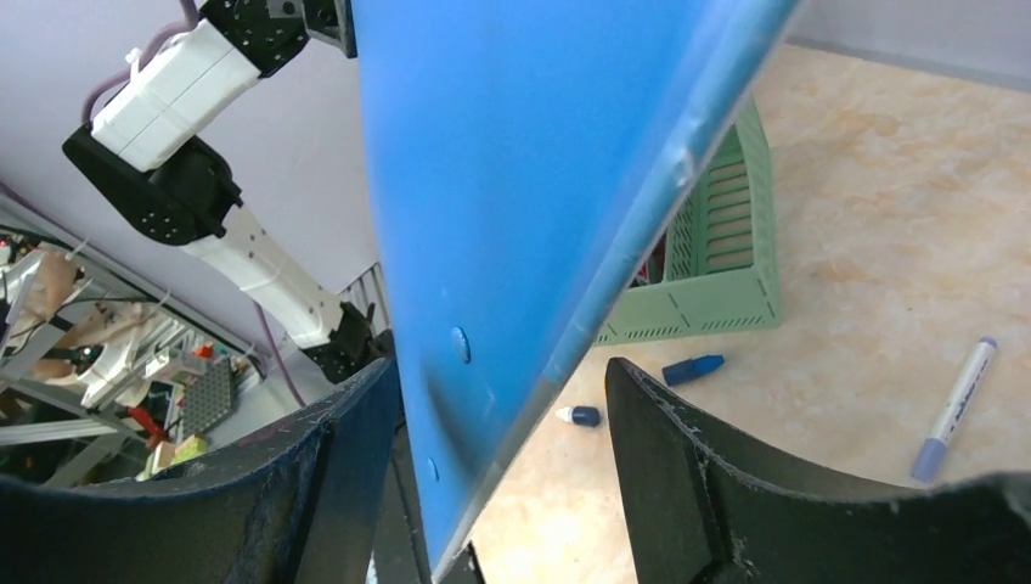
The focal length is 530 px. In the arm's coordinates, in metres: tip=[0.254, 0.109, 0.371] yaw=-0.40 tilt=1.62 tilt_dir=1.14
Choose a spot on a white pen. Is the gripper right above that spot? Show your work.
White pen: pixel (935, 444)
Where the gripper would land: below the picture
Error right in the picture ≈ 0.154 m
Error up in the picture ≈ 0.091 m
Picture right, in the arm's axes = (cos(yaw), sin(yaw)) = (cos(-0.40), sin(-0.40)) = (0.921, -0.389)
Picture up, in the arm's axes = (-sin(yaw), cos(yaw)) = (0.389, 0.921)
Move = error right × picture right + error up × picture up = 0.154 × (0.921, -0.389) + 0.091 × (0.389, 0.921) = (0.177, 0.024) m
New position = tip + move = (0.254, 0.109) + (0.177, 0.024) = (0.431, 0.133) m
Length of the move = √(0.177² + 0.024²) = 0.179 m
Lined up (within 0.02 m)? 0.179 ≥ 0.02, so no
